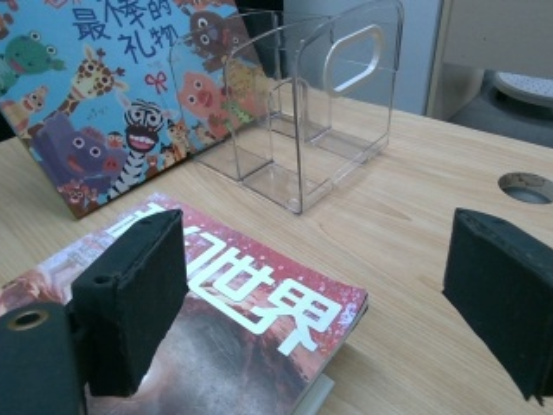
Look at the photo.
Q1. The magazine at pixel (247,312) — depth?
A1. approx. 198 millimeters

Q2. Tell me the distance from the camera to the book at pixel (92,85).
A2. approx. 347 millimeters

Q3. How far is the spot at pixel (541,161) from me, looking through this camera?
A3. approx. 360 millimeters

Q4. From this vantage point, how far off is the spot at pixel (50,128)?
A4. approx. 328 millimeters

